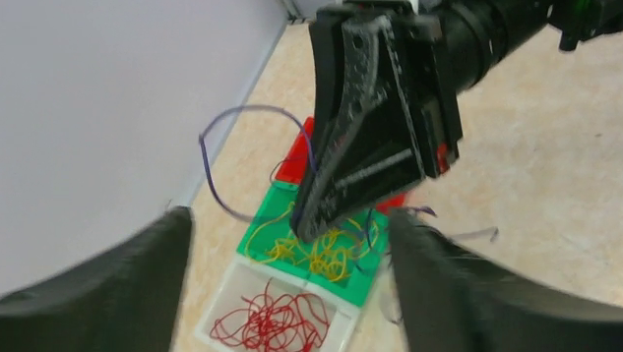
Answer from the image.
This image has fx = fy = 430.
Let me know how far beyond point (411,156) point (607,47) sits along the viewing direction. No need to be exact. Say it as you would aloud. Thirty-six centimetres.
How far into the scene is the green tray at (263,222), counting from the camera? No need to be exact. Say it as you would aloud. Sixty centimetres.
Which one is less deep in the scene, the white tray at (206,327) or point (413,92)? Point (413,92).
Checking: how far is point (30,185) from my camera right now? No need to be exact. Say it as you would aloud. Fifty-nine centimetres.
